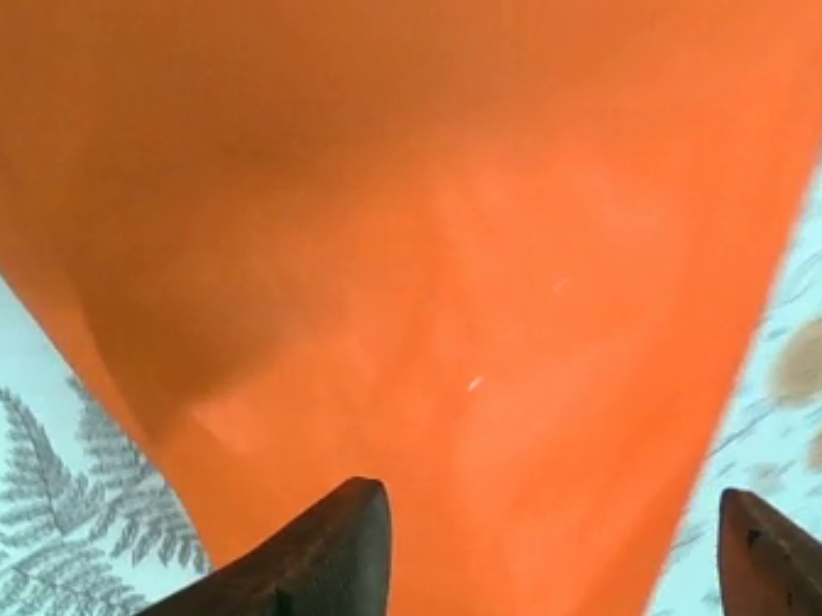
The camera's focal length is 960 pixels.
### Is the orange paper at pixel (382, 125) at a distance of less than 20 cm from the tips of the gripper fingers? Return JSON.
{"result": true}

